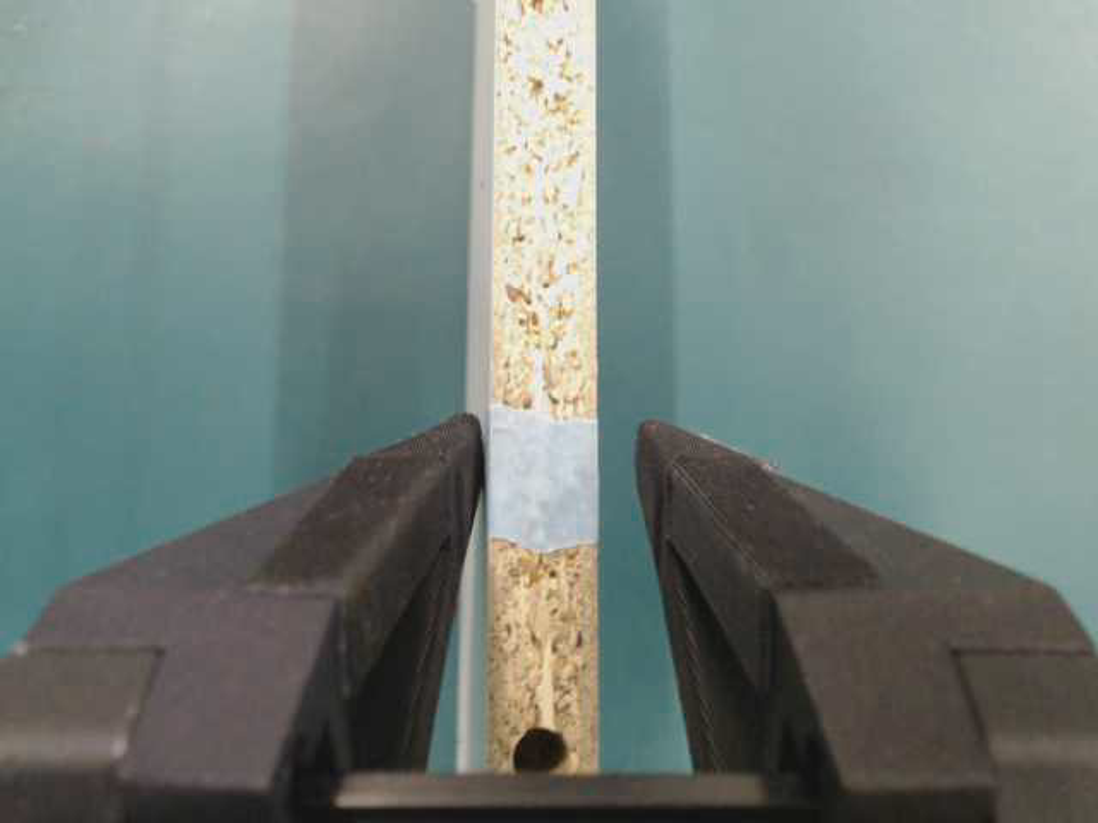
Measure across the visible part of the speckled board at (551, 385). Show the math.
True size ≈ 1.4 cm
Opposite edges: (493, 385), (596, 385)
Apparent size = 596 - 493 = 103 px
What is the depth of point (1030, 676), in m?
0.071
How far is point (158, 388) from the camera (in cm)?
19.7
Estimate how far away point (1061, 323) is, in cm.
20.5
